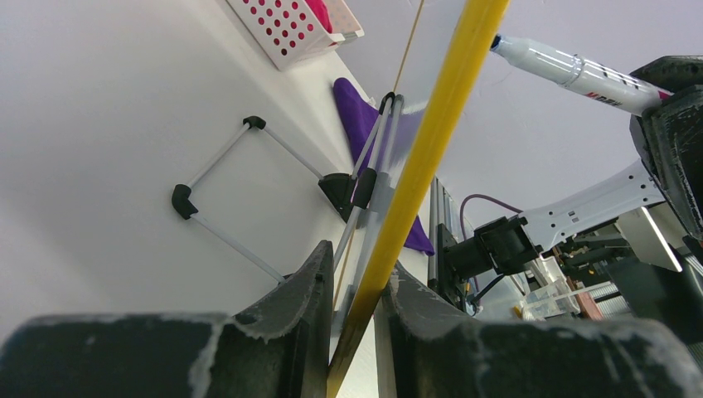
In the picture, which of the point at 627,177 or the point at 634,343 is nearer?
the point at 634,343

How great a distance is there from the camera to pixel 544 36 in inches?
27.50

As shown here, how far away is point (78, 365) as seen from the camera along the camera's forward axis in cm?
3.1

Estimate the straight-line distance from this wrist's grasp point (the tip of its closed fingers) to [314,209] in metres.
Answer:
0.233

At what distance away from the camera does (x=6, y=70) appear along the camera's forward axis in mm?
195

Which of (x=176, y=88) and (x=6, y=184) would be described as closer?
(x=6, y=184)

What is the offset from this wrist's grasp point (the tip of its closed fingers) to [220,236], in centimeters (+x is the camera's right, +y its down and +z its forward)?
(-9.6, 0.8, 10.8)

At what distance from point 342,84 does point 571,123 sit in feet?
1.712

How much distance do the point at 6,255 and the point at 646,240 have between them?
138.9cm

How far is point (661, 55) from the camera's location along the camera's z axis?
68.0cm

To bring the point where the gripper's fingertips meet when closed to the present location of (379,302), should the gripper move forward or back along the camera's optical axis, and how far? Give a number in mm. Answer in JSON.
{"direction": "back", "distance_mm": 60}

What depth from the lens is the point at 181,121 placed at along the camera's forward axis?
0.925 feet

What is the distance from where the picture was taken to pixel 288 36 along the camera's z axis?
0.441 meters

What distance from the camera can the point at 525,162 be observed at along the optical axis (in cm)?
82.9

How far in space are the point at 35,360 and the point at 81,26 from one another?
0.303 meters

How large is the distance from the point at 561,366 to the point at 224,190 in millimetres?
285

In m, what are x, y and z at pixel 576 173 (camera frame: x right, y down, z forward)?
(0.507, -0.061, 0.821)

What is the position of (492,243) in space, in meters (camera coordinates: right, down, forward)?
(0.213, 0.068, 0.564)

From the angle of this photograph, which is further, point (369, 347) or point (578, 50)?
point (578, 50)

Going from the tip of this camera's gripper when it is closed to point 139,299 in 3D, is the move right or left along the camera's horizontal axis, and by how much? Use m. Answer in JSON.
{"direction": "left", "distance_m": 0.117}

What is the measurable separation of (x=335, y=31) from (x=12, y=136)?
50.5 cm

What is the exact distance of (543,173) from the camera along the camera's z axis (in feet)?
2.740

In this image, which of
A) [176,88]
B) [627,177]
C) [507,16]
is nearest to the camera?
[176,88]

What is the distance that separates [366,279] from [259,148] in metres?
0.289

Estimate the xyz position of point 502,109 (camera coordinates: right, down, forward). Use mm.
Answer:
(318, -199, 779)

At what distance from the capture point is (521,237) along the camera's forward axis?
21.36 inches

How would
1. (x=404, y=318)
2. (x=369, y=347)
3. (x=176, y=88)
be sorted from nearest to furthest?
(x=404, y=318) → (x=176, y=88) → (x=369, y=347)
